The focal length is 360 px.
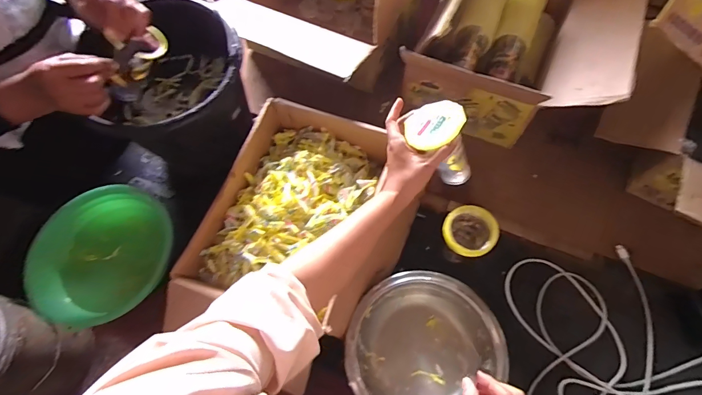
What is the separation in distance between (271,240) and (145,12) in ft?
1.291

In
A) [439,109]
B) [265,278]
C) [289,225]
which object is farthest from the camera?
[289,225]

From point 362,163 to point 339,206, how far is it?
0.116 meters

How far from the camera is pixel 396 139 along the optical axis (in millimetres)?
458

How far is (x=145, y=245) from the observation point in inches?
25.19

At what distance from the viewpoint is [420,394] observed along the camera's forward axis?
0.546 metres

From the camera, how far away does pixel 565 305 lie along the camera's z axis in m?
0.600

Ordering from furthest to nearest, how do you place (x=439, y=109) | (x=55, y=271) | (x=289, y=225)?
(x=55, y=271), (x=289, y=225), (x=439, y=109)

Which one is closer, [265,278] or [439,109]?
[265,278]

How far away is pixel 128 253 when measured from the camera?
0.647 meters

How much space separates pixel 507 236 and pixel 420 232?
5.94 inches

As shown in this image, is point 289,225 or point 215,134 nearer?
point 289,225

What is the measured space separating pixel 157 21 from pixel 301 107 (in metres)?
0.297

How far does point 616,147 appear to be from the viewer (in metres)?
0.687

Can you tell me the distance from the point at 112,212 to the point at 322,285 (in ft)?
1.572

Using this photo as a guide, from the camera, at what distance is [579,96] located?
0.567 meters

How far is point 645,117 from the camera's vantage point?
1.948 feet

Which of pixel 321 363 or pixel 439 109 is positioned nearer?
pixel 439 109

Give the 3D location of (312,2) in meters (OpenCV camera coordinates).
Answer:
(-0.092, -0.465, 0.855)

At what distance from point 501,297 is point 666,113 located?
15.81 inches

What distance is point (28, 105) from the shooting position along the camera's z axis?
1.761 feet

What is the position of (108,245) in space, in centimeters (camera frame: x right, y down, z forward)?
(-43.7, 8.7, 64.6)

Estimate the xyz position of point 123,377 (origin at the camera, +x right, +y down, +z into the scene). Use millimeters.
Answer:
(-144, 114, 227)
